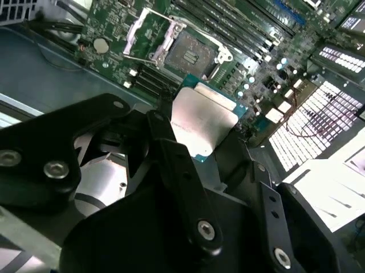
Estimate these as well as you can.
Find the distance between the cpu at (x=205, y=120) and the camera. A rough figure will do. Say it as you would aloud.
Fourteen centimetres.
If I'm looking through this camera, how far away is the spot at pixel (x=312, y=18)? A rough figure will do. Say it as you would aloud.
Twenty-nine centimetres.
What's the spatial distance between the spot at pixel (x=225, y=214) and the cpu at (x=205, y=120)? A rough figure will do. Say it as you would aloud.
Seven centimetres.
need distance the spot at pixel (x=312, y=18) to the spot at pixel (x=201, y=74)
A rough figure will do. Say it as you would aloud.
Sixteen centimetres.
